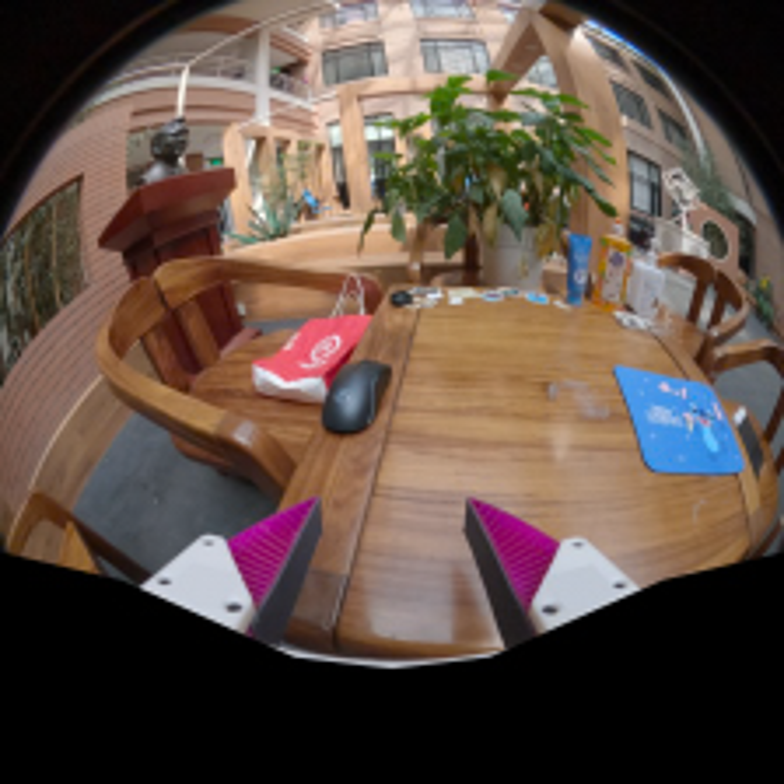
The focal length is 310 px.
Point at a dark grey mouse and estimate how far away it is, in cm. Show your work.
Location: (355, 393)
Endpoints: (330, 386), (378, 406)
Size in pixels = √((378 - 330)² + (406 - 386)²) = 52 px
Real size ≈ 6.0 cm
Distance from the camera = focal length · real size / size in pixels = 310 · 6.0 / 52 = 35.8 cm
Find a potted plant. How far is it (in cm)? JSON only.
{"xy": [484, 169], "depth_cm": 74.7}
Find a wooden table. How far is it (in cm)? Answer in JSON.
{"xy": [491, 439], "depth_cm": 30.8}
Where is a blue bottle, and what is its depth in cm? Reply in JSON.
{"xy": [579, 264], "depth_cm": 51.6}
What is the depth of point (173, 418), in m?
0.37
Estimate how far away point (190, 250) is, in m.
1.11
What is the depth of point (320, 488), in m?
0.28
